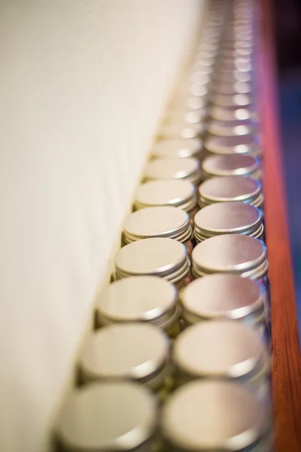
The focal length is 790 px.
the tin container at <223, 356> camera distance (cm)	43
the silver lid at <212, 417> camera distance (cm)	40
the surface at <29, 247> camera distance (cm)	41
the surface at <133, 235> camera distance (cm)	57
the surface at <183, 366> camera distance (cm)	43
the surface at <34, 292> camera distance (cm)	42
